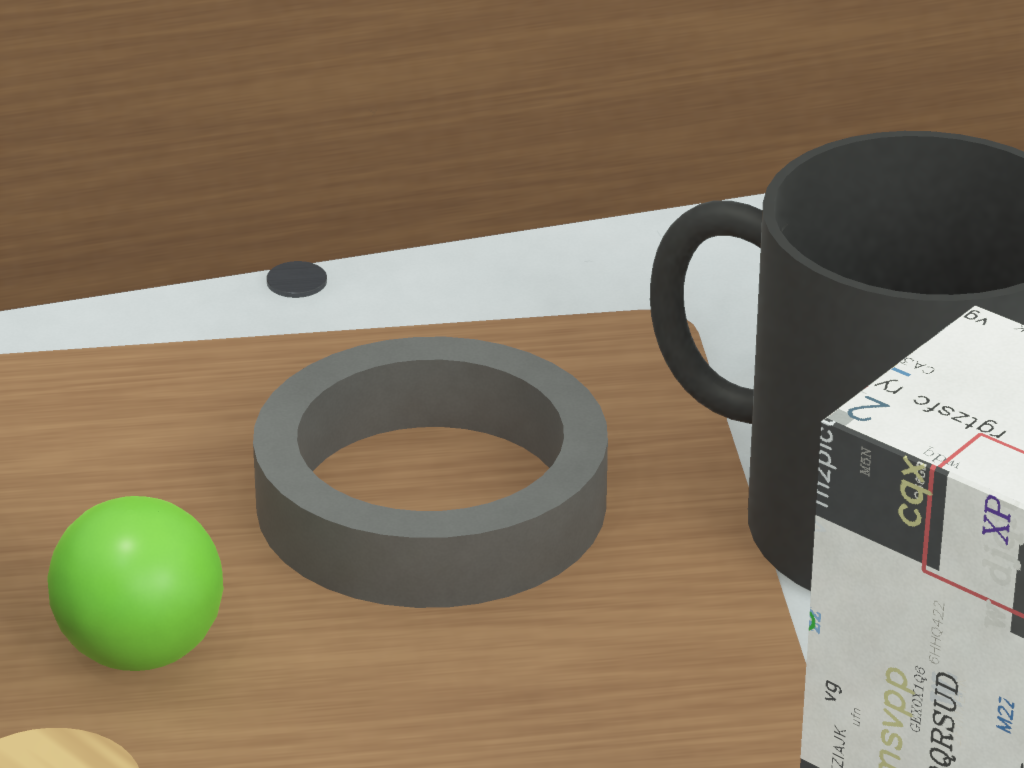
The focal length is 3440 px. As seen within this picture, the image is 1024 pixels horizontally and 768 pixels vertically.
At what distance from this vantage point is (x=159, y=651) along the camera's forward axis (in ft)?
2.972

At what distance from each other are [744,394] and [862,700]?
0.748ft

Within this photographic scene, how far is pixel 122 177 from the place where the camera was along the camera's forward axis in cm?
142.1

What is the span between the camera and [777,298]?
0.921 meters

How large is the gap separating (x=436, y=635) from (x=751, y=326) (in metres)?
0.186

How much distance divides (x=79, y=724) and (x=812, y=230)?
246 mm

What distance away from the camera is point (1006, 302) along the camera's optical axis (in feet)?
2.932

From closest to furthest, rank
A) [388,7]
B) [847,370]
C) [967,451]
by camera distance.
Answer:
[967,451], [847,370], [388,7]

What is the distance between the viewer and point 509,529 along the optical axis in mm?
941

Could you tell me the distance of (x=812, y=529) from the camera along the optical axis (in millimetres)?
944

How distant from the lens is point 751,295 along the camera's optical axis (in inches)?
42.84

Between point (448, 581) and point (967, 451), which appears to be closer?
point (967, 451)

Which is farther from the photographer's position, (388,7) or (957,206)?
(388,7)

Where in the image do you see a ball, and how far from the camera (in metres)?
[135, 583], 0.896 metres

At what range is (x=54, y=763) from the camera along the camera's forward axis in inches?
21.27

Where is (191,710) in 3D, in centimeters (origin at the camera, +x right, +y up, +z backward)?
(-8.5, -8.7, -91.2)

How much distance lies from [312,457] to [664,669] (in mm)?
136

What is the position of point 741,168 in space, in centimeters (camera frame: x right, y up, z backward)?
(10.1, 9.5, -150.9)
